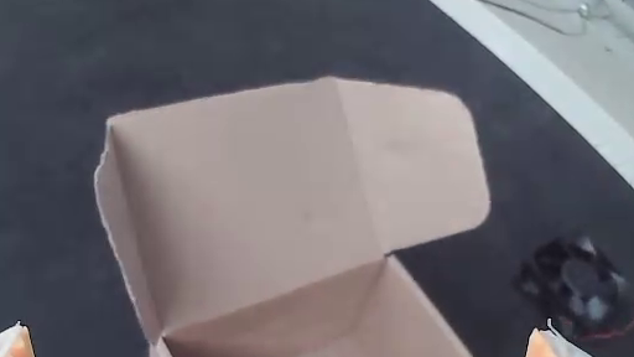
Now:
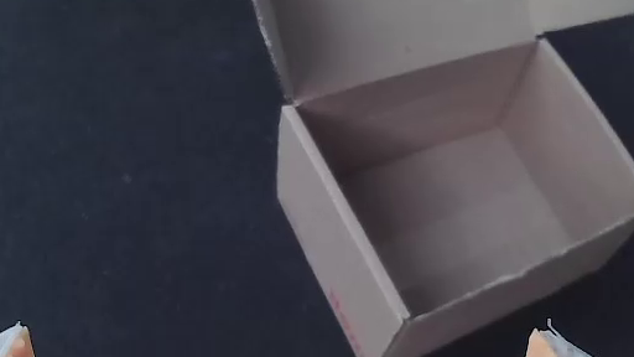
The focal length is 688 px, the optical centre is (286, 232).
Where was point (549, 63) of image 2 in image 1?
[396, 278]
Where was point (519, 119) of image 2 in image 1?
[370, 329]
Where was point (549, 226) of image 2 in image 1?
out of view
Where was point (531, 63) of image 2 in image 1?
[380, 278]
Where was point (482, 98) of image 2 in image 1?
[334, 314]
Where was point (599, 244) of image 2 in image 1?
out of view
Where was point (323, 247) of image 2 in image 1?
out of view
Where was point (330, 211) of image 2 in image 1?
out of view
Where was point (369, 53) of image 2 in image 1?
[227, 286]
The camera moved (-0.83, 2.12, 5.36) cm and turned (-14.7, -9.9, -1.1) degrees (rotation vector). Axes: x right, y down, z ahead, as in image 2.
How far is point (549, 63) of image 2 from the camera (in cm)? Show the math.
Same point in image 1: (396, 278)
Lens distortion: too large to triangulate
Depth ~ 37.7 cm
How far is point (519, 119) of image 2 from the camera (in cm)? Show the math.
Same point in image 1: (370, 329)
Lens distortion: too large to triangulate
Depth ~ 42.6 cm
